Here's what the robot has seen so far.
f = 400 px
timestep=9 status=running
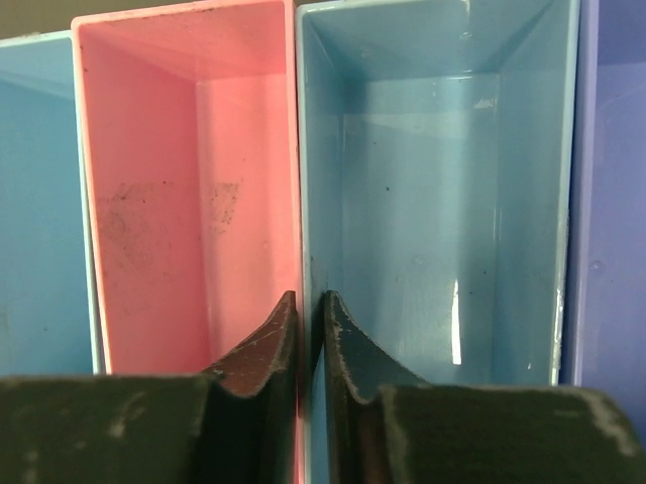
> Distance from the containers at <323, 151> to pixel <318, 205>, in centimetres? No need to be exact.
They're about 2 centimetres apart.
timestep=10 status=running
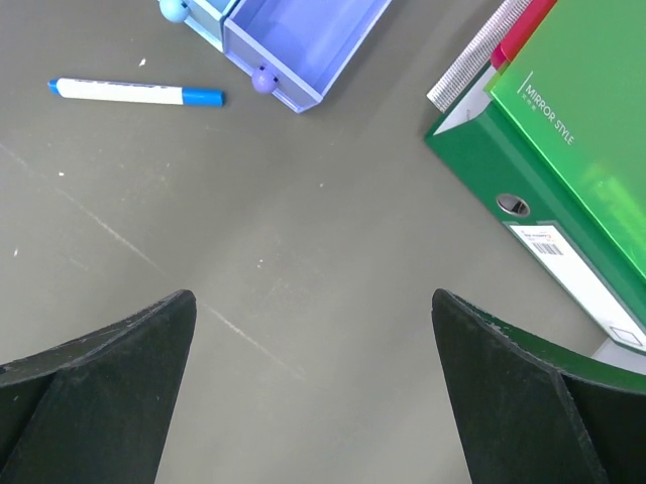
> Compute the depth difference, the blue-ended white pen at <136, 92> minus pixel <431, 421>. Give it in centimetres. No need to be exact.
-11 centimetres, approximately.
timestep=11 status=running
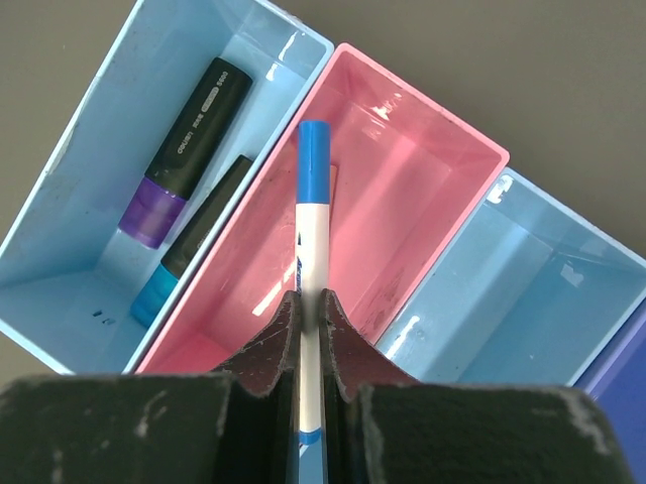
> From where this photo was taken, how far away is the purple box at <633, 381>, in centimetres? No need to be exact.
Its depth is about 21 centimetres.
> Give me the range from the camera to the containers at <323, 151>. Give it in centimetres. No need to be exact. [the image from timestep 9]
The depth is 14 centimetres.
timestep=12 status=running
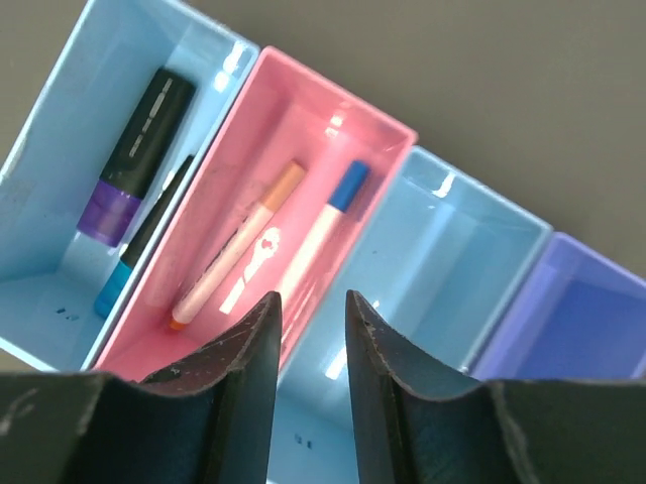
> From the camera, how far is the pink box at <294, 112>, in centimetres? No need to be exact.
Estimated at 23 centimetres.
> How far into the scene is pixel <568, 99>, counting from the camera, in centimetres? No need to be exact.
Its depth is about 24 centimetres.
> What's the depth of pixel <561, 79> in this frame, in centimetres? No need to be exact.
It's 24 centimetres away.
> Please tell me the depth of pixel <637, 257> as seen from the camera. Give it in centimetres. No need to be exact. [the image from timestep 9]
16 centimetres from the camera.
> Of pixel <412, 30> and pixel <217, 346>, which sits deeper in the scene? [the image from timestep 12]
pixel <412, 30>
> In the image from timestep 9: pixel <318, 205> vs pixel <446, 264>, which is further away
Pixel <446, 264> is deeper.
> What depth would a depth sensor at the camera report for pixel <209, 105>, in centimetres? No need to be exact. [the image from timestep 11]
20 centimetres from the camera.
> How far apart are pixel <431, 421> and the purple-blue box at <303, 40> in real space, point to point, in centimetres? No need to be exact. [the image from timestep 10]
Approximately 38 centimetres.
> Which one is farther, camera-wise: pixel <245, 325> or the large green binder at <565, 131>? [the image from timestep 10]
Probably pixel <245, 325>.
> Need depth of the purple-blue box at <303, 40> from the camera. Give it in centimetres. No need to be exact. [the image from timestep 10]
Its depth is about 32 centimetres.
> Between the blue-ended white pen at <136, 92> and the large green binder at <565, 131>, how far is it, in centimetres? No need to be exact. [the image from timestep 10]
About 32 centimetres apart.
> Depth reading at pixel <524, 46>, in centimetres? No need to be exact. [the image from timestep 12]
It's about 24 centimetres away.
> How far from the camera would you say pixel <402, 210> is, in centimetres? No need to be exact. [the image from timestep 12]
Approximately 24 centimetres.
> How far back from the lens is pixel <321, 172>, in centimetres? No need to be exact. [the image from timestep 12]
24 centimetres from the camera.
